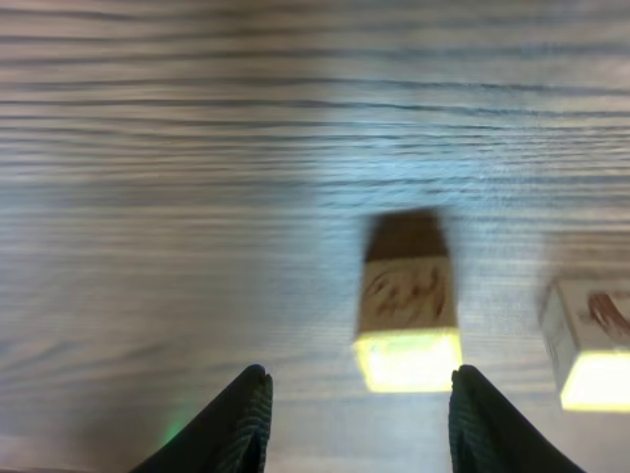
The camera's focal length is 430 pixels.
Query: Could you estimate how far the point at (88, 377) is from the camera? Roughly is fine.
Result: around 9 inches
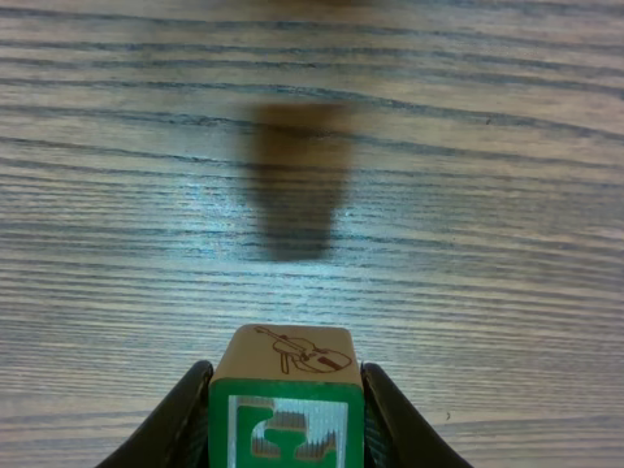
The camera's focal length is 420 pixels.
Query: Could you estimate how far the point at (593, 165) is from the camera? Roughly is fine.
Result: around 4 inches
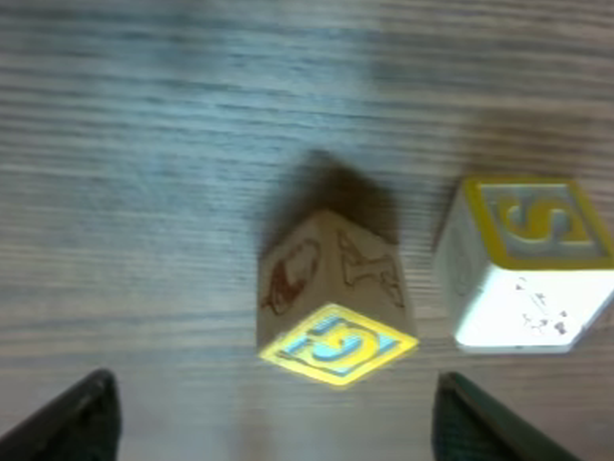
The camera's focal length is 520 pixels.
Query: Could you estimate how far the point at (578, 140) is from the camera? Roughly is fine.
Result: around 5 inches
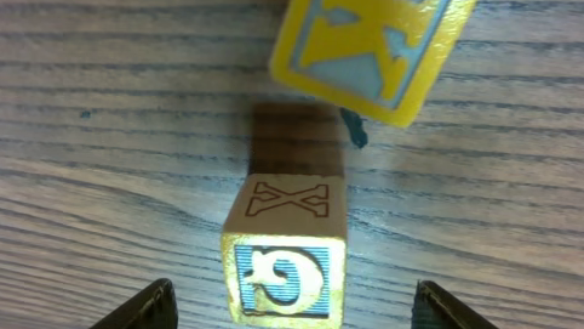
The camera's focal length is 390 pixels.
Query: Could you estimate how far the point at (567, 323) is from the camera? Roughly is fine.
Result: around 5 inches
